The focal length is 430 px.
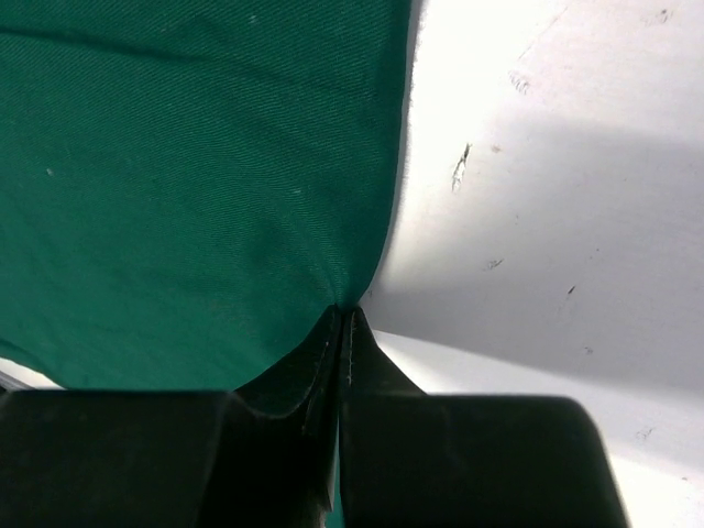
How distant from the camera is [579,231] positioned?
0.318 feet

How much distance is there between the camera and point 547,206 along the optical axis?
96 mm

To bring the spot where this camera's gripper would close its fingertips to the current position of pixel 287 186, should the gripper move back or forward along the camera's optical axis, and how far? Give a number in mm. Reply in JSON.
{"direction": "back", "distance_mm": 25}

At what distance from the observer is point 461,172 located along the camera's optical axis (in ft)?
0.325

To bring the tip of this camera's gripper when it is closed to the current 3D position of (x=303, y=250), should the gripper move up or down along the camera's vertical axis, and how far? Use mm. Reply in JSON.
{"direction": "up", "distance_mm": 22}

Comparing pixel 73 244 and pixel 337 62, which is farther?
pixel 73 244

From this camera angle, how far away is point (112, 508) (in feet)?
0.095

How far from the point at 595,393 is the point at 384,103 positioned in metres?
0.103

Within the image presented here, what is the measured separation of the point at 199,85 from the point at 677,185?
0.369 ft

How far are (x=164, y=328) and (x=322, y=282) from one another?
11.4 centimetres

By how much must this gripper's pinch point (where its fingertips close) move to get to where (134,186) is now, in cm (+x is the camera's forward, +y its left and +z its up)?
(0.4, 7.5, 4.5)

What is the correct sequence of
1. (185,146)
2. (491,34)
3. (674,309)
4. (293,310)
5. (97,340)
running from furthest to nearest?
1. (97,340)
2. (293,310)
3. (185,146)
4. (674,309)
5. (491,34)

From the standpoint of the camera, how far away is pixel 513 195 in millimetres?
98

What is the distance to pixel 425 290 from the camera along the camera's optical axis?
0.421 feet

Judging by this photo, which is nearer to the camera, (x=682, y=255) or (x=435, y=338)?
(x=682, y=255)

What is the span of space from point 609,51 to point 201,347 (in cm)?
19.5

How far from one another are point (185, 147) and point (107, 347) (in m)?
0.185

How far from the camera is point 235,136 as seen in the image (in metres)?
0.121

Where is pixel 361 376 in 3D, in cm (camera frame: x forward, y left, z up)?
(8.5, 0.0, -2.3)

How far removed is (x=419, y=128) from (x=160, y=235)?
11.9cm

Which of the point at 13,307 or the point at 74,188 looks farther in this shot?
the point at 13,307

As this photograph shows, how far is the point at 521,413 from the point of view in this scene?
1.29 inches

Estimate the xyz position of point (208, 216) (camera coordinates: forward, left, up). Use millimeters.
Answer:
(149, 53, 16)

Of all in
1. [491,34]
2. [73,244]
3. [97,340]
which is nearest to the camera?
[491,34]

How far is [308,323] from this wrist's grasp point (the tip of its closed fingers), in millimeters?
19

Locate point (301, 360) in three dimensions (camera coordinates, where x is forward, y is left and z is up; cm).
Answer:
(9.6, 1.3, -2.2)

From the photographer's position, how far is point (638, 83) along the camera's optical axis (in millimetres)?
74
